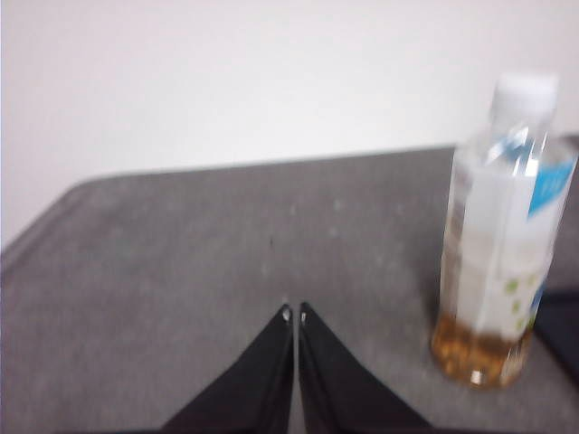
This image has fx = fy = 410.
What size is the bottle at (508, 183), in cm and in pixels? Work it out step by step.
Actual size ≈ 20.1 cm
Endpoints: (459, 380), (536, 75)
Size in the image = √((536 - 459)² + (380 - 75)²) = 315 px
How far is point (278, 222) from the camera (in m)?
0.524
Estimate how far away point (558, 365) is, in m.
0.304
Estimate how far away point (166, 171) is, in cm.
70.7
